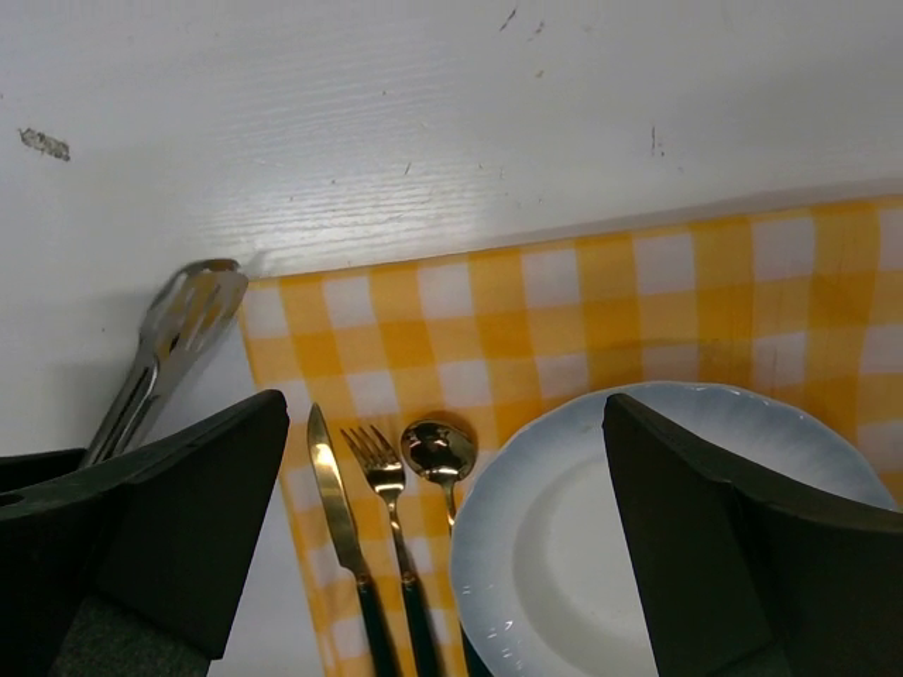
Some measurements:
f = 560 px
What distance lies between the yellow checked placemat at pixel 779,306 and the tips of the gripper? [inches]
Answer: Approx. 6.9 in.
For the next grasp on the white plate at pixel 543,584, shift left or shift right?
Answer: Right.
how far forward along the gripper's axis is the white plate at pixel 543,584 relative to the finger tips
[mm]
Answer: Approx. 7 mm.
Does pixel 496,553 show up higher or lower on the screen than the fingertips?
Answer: Lower.
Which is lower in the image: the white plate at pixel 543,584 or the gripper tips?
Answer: The white plate at pixel 543,584.
